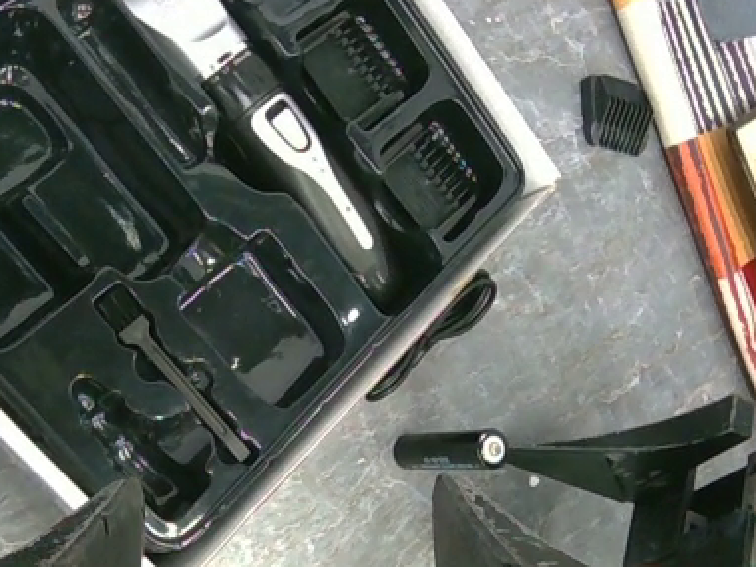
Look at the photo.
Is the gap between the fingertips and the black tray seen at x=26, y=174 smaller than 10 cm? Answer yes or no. no
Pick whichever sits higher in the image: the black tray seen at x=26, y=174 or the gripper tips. the black tray seen at x=26, y=174
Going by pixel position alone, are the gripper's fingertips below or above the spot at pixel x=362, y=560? above
